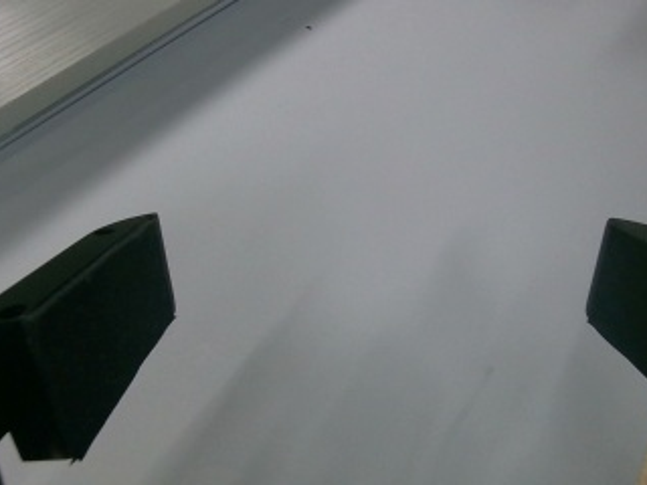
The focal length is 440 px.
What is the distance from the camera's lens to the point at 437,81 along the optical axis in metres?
0.192

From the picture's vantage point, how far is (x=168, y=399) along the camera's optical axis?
127 mm

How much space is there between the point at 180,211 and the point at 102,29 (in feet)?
0.323

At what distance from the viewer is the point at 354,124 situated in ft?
0.591

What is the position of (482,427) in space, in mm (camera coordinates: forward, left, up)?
(118, -44, -51)

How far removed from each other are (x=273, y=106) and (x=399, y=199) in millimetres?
70

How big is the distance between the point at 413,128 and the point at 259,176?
6.5 cm

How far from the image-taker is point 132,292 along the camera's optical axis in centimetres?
8.2

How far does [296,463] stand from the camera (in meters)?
0.116

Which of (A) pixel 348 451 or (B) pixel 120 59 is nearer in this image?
(A) pixel 348 451

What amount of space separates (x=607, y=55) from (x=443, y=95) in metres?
0.086

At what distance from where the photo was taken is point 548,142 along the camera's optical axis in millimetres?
171

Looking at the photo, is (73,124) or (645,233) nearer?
(645,233)

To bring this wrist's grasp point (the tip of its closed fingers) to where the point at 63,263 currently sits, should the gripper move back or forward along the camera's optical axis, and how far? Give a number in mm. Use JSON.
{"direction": "back", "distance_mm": 36}

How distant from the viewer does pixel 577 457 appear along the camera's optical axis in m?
0.112

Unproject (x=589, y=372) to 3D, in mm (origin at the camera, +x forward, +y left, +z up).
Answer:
(123, -78, -38)

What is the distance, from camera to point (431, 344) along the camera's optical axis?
0.130 metres

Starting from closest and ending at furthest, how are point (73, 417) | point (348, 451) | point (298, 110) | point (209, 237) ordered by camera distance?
point (73, 417)
point (348, 451)
point (209, 237)
point (298, 110)

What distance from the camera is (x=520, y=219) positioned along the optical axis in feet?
0.500

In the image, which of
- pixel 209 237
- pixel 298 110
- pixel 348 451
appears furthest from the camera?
pixel 298 110

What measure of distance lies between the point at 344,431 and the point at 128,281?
0.235 feet

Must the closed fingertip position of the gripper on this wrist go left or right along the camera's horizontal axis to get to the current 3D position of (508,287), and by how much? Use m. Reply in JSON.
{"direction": "right", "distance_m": 0.043}

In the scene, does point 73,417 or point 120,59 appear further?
point 120,59

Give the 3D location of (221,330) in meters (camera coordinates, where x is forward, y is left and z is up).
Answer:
(0.137, 0.031, -0.027)

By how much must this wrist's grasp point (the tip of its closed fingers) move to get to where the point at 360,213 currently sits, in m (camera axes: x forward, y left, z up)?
(0.046, 0.003, 0.013)

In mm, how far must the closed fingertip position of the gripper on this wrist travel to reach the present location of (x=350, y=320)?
34

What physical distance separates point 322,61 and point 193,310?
5.01 inches
